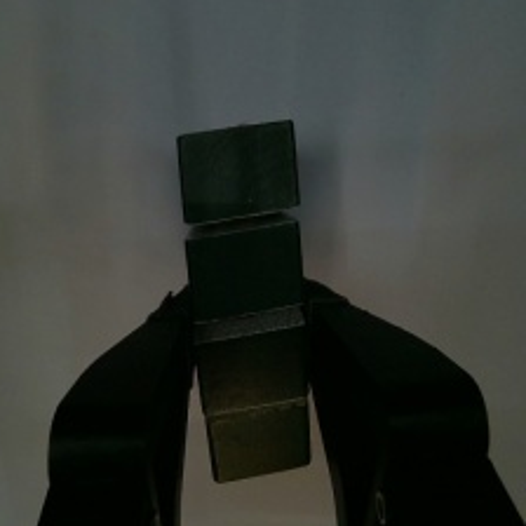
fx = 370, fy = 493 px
**Give me the longest visible dimension of the sushi roll. No need to be exact.**
3cm.

**What's the z-distance of the sushi roll from the camera? No need to be exact.**
10cm.

